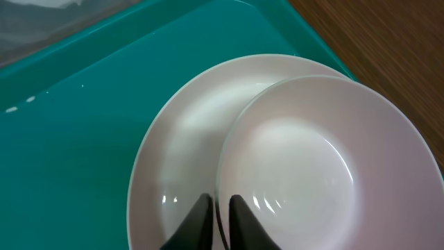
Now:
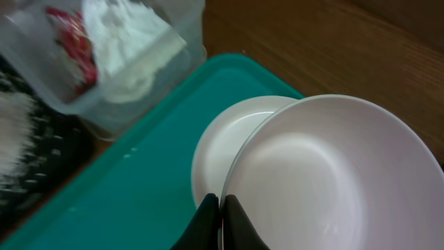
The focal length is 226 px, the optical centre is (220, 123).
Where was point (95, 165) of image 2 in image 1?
out of view
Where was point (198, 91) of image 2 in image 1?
[177, 23]
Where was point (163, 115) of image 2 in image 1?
[104, 49]
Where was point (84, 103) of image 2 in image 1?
out of view
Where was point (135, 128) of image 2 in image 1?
[39, 59]
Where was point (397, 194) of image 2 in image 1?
out of view
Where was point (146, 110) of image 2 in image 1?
[74, 32]
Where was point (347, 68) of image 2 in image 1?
[407, 47]
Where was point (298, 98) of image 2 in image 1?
[337, 74]
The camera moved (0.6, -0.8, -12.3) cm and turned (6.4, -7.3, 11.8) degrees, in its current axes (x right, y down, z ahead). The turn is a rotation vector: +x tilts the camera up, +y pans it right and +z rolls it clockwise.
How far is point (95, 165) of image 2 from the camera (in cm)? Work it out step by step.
Match in image 1: out of view, so can't triangulate
Estimated depth ≈ 26.6 cm
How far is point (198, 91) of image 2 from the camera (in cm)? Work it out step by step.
Match in image 1: (177, 23)
Lens distortion: small
Corrected for the turn = (177, 23) rotated by (-6.4, 7.3, -11.8) degrees = (191, 61)
Disparity in y = 61 - 91 = -30 px
Pixels from centre = 61 - 123 = -62 px
Depth = (focal length · move down - pixels from centre · move ahead) / disparity = (226 · (-0.8) - (-62) · (-12.3)) / (-30) = (-180.8 - 762.6) / (-30) = -943.4 / (-30) = 31.4 cm
